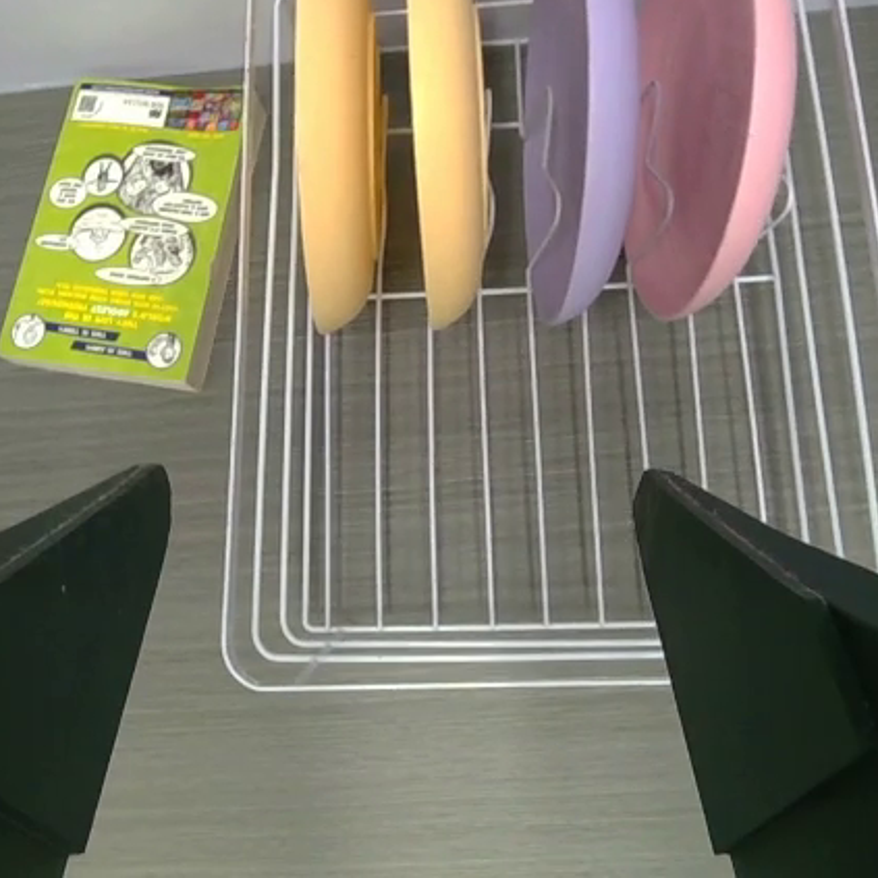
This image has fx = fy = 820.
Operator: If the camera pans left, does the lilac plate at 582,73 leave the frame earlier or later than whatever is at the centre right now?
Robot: earlier
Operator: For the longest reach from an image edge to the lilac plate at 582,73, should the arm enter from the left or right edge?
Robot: left
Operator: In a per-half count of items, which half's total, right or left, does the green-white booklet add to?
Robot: left
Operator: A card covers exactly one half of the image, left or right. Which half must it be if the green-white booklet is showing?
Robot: right
